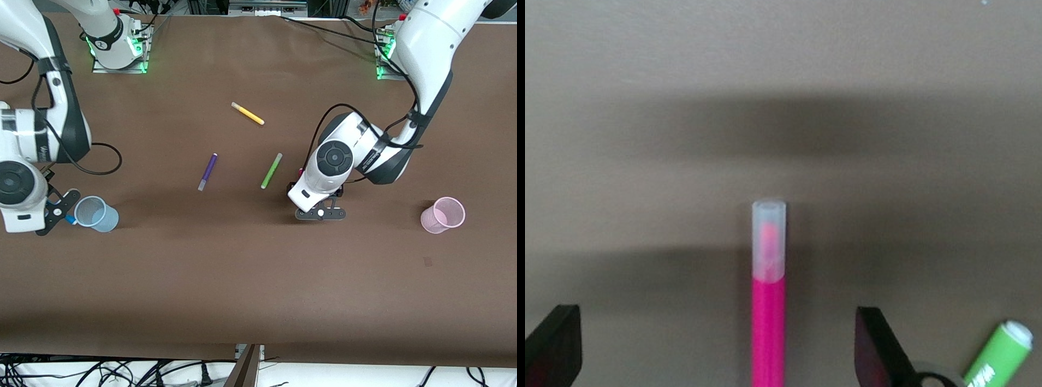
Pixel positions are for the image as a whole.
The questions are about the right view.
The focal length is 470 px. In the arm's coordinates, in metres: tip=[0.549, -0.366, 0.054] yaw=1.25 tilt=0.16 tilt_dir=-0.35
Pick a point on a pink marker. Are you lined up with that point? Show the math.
Pink marker: pixel (768, 329)
Spot straight below the gripper: (727, 242)
Error right in the image: about 0.019 m
Error up in the image: about -0.042 m
Image right, in the arm's axes = (cos(yaw), sin(yaw)) = (cos(1.25), sin(1.25)) = (0.315, 0.949)
Image up, in the arm's axes = (-sin(yaw), cos(yaw)) = (-0.949, 0.315)
Move = error right * image right + error up * image up = 0.019 * (0.315, 0.949) + (-0.042) * (-0.949, 0.315) = (0.046, 0.005) m
Target = tip + move = (0.549, -0.366) + (0.046, 0.005) = (0.595, -0.361) m
Length of the move = sqrt(0.046^2 + 0.005^2) = 0.046 m
Lined up (within 0.02 m)? 0.046 >= 0.02, so no
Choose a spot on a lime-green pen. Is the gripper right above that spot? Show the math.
Lime-green pen: pixel (997, 361)
Spot straight below the gripper: (727, 242)
Error right in the image: about 0.129 m
Error up in the image: about -0.058 m
Image right, in the arm's axes = (cos(yaw), sin(yaw)) = (cos(1.25), sin(1.25)) = (0.315, 0.949)
Image up, in the arm's axes = (-sin(yaw), cos(yaw)) = (-0.949, 0.315)
Move = error right * image right + error up * image up = 0.129 * (0.315, 0.949) + (-0.058) * (-0.949, 0.315) = (0.096, 0.104) m
Target = tip + move = (0.549, -0.366) + (0.096, 0.104) = (0.645, -0.262) m
Length of the move = sqrt(0.096^2 + 0.104^2) = 0.142 m
Lined up (within 0.02 m)? 0.142 >= 0.02, so no
